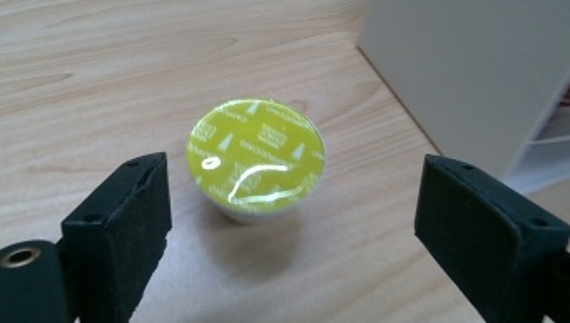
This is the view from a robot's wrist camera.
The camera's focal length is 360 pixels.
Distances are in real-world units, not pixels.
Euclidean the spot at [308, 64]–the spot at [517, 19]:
0.109 m
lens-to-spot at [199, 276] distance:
0.143 m
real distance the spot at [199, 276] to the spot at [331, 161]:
0.084 m
